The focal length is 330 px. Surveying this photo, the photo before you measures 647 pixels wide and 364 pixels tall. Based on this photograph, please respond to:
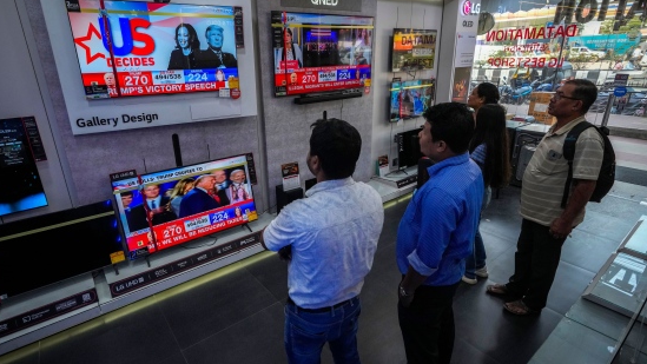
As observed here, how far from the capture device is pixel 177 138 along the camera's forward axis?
9.81 ft

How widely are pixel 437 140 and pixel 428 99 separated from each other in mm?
4134

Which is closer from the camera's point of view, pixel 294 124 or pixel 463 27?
pixel 294 124

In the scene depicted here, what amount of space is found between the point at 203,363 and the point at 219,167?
5.37ft

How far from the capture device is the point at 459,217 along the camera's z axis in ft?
4.54

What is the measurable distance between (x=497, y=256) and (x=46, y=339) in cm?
390

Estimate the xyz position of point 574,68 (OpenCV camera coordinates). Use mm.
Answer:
(5242, -2367, 7172)

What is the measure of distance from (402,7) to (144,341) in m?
4.78

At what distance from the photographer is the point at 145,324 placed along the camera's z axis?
250 cm

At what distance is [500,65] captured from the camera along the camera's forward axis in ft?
24.2

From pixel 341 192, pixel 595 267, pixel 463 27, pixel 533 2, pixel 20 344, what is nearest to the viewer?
pixel 341 192

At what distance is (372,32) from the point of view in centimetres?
405

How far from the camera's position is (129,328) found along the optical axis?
247 centimetres

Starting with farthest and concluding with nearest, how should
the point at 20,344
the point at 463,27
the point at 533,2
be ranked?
the point at 533,2 > the point at 463,27 > the point at 20,344

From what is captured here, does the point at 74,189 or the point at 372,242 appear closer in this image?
the point at 372,242

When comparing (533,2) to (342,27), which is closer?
(342,27)

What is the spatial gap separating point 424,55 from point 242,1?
2.95 meters

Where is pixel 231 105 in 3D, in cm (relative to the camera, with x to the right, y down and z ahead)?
(-87, -72, 313)

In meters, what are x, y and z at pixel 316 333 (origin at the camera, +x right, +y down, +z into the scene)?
(-0.03, 0.63, 1.38)

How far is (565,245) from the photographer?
3534 mm

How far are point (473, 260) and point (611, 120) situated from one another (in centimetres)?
798

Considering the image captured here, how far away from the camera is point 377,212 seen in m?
1.35

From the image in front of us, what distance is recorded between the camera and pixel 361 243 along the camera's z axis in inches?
52.1
